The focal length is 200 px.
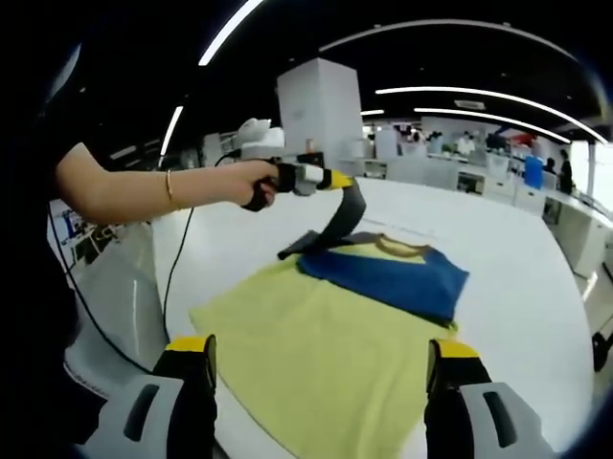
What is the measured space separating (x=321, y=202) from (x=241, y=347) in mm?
655

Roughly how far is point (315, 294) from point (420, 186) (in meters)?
0.897

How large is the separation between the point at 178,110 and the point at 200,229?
161.57 inches

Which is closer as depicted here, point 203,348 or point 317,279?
point 203,348

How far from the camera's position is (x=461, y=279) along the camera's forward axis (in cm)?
29.6

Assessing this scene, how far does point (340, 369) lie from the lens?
202mm

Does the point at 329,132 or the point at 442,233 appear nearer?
the point at 442,233

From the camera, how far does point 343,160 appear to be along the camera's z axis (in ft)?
9.483

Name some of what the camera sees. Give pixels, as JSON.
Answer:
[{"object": "dark sleeve", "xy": [330, 229]}, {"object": "white bench", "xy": [536, 269]}]

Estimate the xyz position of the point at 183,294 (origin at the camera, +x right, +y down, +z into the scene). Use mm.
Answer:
(-282, 100, 350)

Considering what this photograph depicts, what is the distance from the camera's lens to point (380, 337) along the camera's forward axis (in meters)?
0.235

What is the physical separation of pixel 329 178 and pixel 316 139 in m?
2.922

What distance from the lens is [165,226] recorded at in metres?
0.852

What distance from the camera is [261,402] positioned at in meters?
0.168

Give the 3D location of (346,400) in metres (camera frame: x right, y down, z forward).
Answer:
(0.029, 0.160, 0.166)

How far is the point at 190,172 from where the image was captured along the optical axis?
0.202 meters

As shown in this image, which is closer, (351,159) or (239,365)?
(239,365)

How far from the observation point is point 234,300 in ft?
1.070
